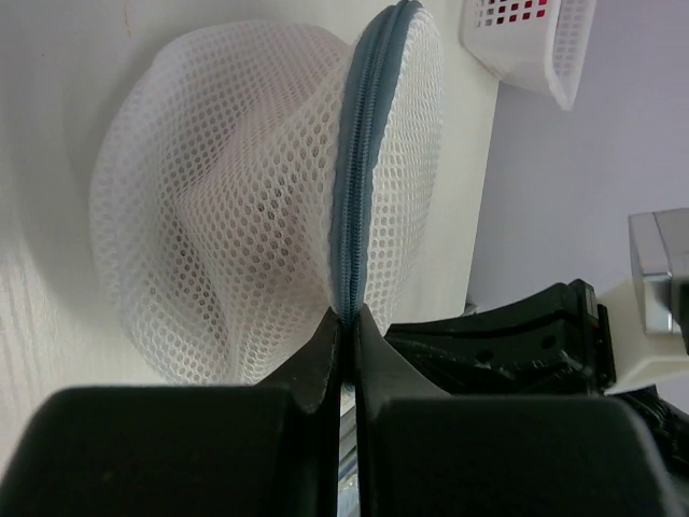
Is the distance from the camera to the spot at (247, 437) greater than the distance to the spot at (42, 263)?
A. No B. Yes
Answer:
A. No
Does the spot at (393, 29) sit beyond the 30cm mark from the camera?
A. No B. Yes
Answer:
A. No
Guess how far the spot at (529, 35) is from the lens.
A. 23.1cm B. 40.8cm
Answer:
B. 40.8cm
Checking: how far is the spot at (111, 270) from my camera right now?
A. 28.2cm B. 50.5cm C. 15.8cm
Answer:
C. 15.8cm
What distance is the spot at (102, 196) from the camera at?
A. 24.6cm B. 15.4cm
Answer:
B. 15.4cm
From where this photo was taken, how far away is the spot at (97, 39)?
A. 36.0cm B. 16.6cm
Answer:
B. 16.6cm
